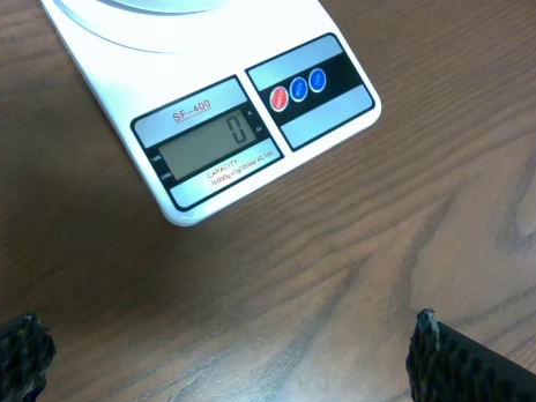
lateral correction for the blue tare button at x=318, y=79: Right by 5 centimetres.
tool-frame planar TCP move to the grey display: Left by 0 centimetres, up by 2 centimetres.
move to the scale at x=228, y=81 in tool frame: Left by 0 centimetres, up by 4 centimetres, forward by 15 centimetres.
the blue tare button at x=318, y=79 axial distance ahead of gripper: 17 centimetres.
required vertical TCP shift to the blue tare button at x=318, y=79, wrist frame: Up by 4 centimetres.
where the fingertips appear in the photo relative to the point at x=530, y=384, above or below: Above.
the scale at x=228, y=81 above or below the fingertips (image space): Above.
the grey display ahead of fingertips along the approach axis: 13 centimetres.
